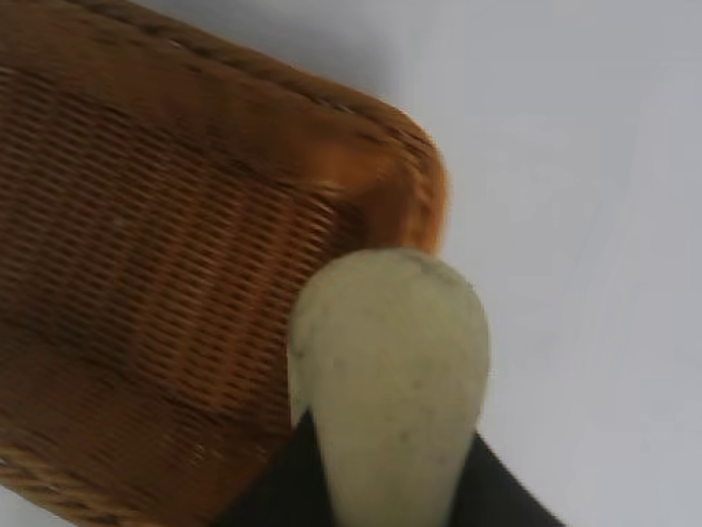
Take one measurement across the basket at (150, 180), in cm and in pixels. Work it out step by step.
Actual span ≈ 17.3 cm
Edges: (26, 497), (209, 36)
Apparent span = sqrt((209 - 26)^2 + (497 - 36)^2) = 496 px
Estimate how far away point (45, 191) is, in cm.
34.3
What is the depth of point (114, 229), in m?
0.339
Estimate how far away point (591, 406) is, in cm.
33.2
